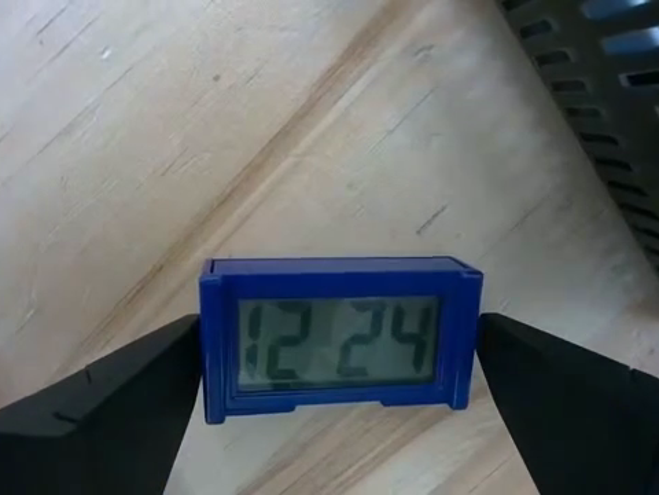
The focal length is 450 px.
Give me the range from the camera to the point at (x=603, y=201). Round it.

~12 cm.

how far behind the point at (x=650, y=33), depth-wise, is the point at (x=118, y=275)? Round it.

~3 cm.

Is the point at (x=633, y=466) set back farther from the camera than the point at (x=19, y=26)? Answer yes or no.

No.

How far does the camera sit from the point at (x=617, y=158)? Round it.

~10 cm.

